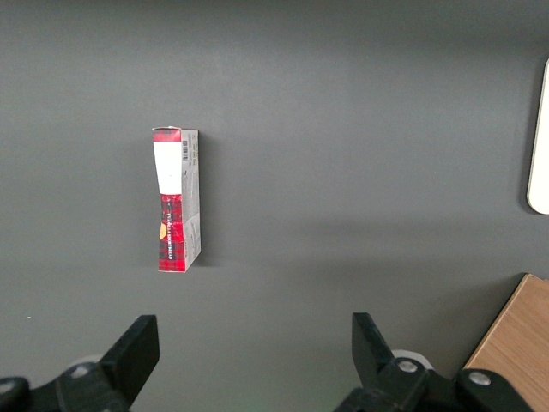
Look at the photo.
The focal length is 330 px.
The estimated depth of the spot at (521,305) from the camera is 56.0 cm.
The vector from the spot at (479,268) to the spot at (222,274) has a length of 44.9 cm.
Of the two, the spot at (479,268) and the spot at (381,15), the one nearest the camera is the spot at (381,15).
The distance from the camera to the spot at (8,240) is 56.2 cm.
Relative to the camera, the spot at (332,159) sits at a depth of 53.8 cm.
